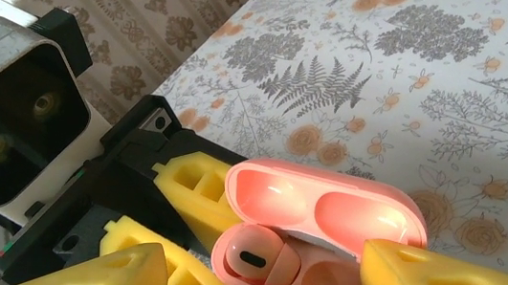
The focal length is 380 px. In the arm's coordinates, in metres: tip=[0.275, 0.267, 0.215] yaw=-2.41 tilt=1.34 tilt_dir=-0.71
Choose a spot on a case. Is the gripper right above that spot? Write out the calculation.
Case: at (325, 212)
Going straight down, the gripper lands at: (287, 280)
Gap right in the image: about 0.016 m
Gap up in the image: about 0.013 m
Image right, in the arm's axes = (cos(yaw), sin(yaw)) = (cos(-2.41), sin(-2.41)) = (-0.744, -0.668)
Image up, in the arm's axes = (-sin(yaw), cos(yaw)) = (0.668, -0.744)
Move = gap right * image right + gap up * image up = 0.016 * (-0.744, -0.668) + 0.013 * (0.668, -0.744) = (-0.003, -0.020) m
Target = tip + move = (0.275, 0.267) + (-0.003, -0.020) = (0.272, 0.247) m
Distance to move = sqrt((-0.003)^2 + (-0.020)^2) = 0.02022 m
Lined up (within 0.02 m)? 0.02022 >= 0.02, so no
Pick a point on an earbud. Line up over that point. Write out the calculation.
Earbud: at (257, 254)
Going straight down, the gripper lands at: (287, 280)
Gap right in the image: about -0.006 m
Gap up in the image: about 0.007 m
Image right, in the arm's axes = (cos(yaw), sin(yaw)) = (cos(-2.41), sin(-2.41)) = (-0.744, -0.668)
Image up, in the arm's axes = (-sin(yaw), cos(yaw)) = (0.668, -0.744)
Move = gap right * image right + gap up * image up = -0.006 * (-0.744, -0.668) + 0.007 * (0.668, -0.744) = (0.009, -0.001) m
Target = tip + move = (0.275, 0.267) + (0.009, -0.001) = (0.284, 0.266) m
Distance to move = sqrt(0.009^2 + (-0.001)^2) = 0.009 m
Already lined up (within 0.02 m)? 0.009 < 0.02, so yes
